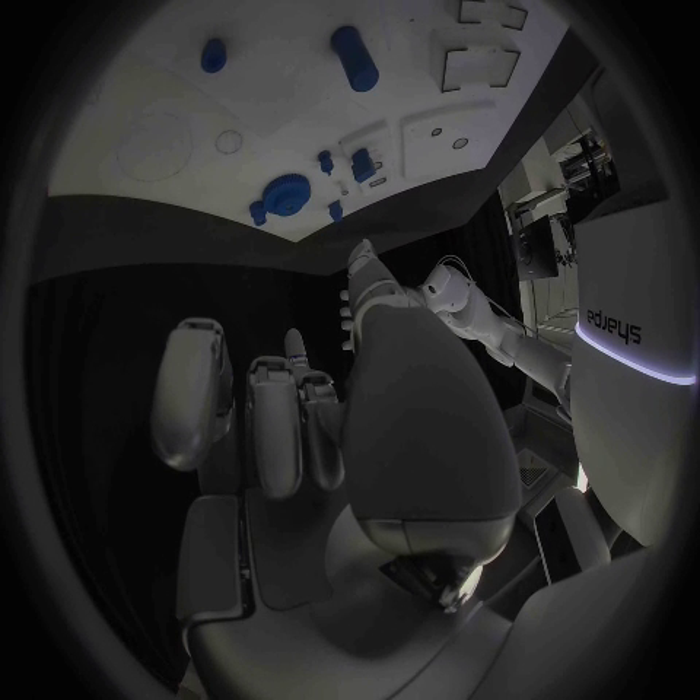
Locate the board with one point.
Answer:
(162,148)

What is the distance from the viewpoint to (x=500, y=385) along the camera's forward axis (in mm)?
1189

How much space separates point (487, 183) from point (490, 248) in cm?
116.0

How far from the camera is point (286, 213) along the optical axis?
0.227 m

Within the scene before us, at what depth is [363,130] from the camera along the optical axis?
0.490 ft

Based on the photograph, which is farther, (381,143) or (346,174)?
(346,174)

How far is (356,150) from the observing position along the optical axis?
0.170 meters

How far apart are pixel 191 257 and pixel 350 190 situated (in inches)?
10.57

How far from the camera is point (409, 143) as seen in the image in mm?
172

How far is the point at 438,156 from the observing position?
20.1cm

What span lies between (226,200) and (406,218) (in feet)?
1.314

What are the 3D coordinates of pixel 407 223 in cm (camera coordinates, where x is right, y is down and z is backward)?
(16.9, -27.3, -47.5)

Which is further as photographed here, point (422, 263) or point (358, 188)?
point (422, 263)

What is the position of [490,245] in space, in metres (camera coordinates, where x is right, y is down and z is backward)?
(1.059, -0.603, -1.116)

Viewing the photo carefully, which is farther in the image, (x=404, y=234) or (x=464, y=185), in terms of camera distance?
(x=404, y=234)

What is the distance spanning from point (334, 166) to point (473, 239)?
1443 millimetres

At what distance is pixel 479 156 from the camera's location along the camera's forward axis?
20.1 centimetres

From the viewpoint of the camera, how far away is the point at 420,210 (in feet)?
1.316
